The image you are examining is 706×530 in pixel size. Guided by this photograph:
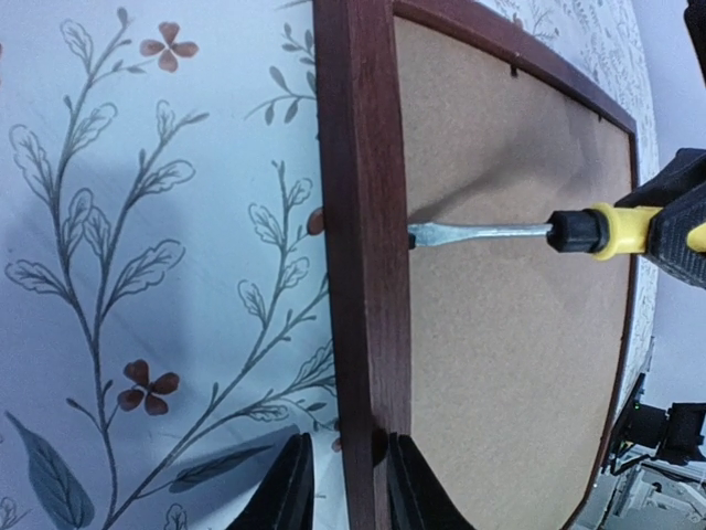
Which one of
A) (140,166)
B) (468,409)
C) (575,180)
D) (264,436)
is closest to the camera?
(140,166)

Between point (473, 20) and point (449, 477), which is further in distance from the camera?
point (449, 477)

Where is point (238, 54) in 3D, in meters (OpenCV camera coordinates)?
(-0.026, -0.048, 0.077)

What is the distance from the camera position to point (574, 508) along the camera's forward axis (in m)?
0.313

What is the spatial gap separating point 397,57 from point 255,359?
8.9 centimetres

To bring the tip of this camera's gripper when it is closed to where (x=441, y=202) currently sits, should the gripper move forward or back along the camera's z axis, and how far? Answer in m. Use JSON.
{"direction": "forward", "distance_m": 0.018}

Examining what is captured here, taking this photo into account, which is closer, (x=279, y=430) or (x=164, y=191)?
(x=164, y=191)

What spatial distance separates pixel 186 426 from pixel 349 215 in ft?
0.209

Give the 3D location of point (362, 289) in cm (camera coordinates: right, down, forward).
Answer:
(0.3, 0.7, 8.8)

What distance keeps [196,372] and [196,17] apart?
0.082 m

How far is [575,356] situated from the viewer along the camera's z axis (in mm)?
205

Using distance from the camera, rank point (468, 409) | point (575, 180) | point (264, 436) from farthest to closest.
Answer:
point (575, 180) → point (468, 409) → point (264, 436)

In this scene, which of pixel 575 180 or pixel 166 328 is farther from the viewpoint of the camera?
pixel 575 180

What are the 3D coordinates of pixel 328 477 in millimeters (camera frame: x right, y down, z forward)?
(-7, 68, 105)

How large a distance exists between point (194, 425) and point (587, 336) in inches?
9.51

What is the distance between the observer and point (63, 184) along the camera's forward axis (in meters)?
0.058

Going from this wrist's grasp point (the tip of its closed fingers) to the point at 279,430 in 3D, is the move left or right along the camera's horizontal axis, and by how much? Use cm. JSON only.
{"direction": "left", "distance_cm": 1.9}

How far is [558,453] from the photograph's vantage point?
0.725ft

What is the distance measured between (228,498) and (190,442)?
0.022 m

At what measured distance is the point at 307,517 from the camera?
85 millimetres

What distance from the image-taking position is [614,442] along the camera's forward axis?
402 millimetres

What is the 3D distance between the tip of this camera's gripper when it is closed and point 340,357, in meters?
0.026

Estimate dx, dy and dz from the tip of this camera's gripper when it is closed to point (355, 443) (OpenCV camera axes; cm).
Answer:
(0.1, 0.1, 0.6)

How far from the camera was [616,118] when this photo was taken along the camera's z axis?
22.0 centimetres

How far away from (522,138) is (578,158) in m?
0.073

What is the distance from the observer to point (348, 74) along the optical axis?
0.080m

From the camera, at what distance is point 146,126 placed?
0.220ft
